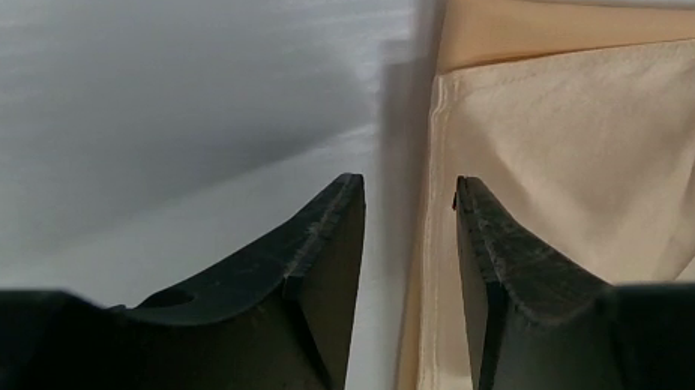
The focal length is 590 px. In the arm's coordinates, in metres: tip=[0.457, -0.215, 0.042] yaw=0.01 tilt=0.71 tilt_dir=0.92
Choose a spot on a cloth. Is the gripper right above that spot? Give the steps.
Cloth: at (665, 143)
Spot straight below the gripper: (367, 147)
Offset right in the image ≈ 0.123 m
Offset up in the image ≈ -0.021 m
Image right, in the arm's axes = (cos(yaw), sin(yaw)) = (cos(0.01), sin(0.01)) = (1.000, 0.010)
Image up, in the arm's axes = (-sin(yaw), cos(yaw)) = (-0.010, 1.000)
Move = offset right * image right + offset up * image up = 0.123 * (1.000, 0.010) + (-0.021) * (-0.010, 1.000) = (0.123, -0.020) m
New position = tip + move = (0.457, -0.215) + (0.123, -0.020) = (0.580, -0.235) m
Distance to move = sqrt(0.123^2 + (-0.020)^2) = 0.125 m
Lined up (within 0.02 m)? 0.125 >= 0.02, so no
